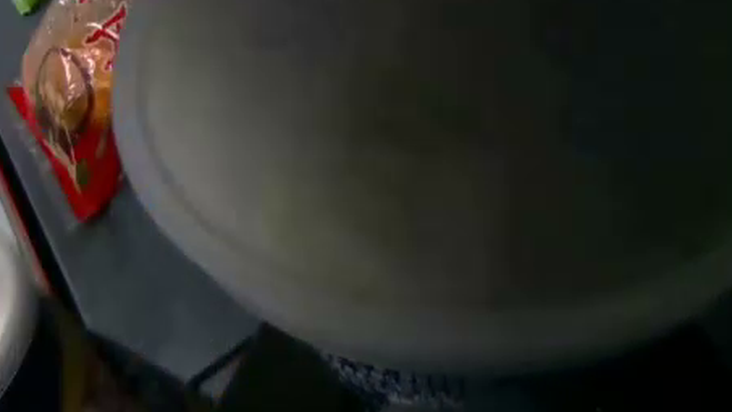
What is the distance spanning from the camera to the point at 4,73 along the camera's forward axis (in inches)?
19.79

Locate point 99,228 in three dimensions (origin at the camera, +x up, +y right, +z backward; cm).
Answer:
(-1.6, -18.3, -38.9)

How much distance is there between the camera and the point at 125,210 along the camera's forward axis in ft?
1.293

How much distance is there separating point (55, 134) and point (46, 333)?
305 mm

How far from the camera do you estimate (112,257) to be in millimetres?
375

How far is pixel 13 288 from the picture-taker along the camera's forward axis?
121 millimetres

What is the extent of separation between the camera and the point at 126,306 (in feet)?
1.157

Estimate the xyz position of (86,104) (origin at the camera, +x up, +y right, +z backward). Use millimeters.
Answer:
(69, -186, -375)

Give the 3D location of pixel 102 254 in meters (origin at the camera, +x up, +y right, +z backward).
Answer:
(-0.033, -0.176, -0.377)

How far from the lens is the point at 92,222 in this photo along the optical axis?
1.291 feet

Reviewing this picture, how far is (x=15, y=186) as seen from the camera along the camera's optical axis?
427mm

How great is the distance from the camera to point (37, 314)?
0.406ft

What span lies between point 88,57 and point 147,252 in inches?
5.36

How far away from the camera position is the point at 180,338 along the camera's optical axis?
33.5 cm
